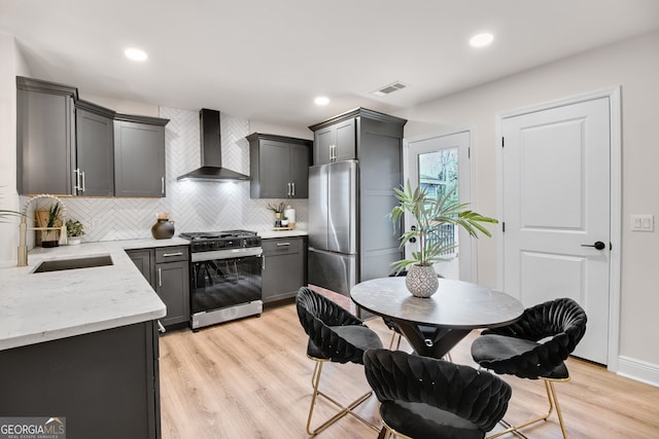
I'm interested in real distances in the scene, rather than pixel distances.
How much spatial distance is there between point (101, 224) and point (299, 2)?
125 inches

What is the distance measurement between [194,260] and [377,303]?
2358mm

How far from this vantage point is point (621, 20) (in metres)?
2.15

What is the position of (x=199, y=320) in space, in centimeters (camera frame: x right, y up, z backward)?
(-140, -109, -344)

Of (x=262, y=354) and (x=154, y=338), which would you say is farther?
(x=262, y=354)

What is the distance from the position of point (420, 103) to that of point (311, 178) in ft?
5.42

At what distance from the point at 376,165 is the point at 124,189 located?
282 cm

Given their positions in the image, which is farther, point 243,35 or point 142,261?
point 142,261

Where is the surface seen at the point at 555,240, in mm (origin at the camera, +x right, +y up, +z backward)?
(1962, -179, -2771)

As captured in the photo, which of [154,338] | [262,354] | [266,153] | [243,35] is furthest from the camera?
[266,153]

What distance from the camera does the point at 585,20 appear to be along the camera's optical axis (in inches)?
84.3

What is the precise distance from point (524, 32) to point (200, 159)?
144 inches

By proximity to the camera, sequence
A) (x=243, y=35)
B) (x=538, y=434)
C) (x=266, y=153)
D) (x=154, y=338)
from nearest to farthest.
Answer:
(x=154, y=338) < (x=538, y=434) < (x=243, y=35) < (x=266, y=153)

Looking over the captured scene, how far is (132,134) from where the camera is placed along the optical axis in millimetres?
3498

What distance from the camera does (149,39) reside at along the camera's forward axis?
2334mm

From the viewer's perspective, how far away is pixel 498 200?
10.2 ft

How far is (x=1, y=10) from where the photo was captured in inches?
77.6

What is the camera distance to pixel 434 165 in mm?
3709

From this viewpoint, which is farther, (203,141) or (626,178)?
(203,141)

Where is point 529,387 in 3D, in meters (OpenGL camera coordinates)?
(1.45, -1.22, -2.32)

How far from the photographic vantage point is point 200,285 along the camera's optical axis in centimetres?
347

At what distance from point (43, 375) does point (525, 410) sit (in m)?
2.51

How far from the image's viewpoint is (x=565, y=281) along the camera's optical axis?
2721mm
